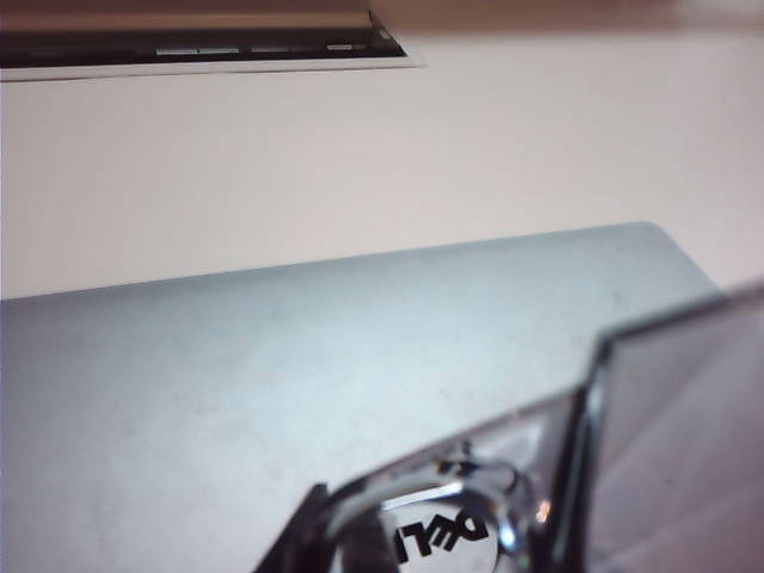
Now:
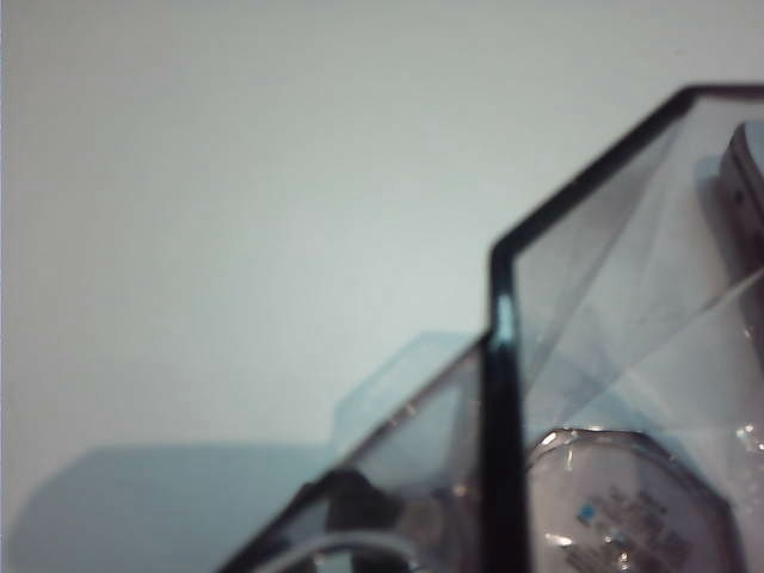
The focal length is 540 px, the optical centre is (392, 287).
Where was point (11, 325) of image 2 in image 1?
out of view
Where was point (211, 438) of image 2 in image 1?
out of view
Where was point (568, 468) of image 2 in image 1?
out of view
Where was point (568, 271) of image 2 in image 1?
out of view
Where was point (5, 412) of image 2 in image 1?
out of view
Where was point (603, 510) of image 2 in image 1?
out of view
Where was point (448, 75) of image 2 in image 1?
out of view
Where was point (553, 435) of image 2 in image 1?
out of view
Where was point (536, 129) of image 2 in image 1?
out of view
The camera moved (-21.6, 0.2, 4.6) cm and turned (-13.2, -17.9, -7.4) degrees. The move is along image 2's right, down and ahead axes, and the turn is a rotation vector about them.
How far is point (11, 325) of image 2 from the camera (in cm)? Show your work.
Same point in image 1: out of view, so can't triangulate
Estimated depth ≈ 16.6 cm
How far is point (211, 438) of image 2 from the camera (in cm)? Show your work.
Same point in image 1: out of view, so can't triangulate
Estimated depth ≈ 14.6 cm
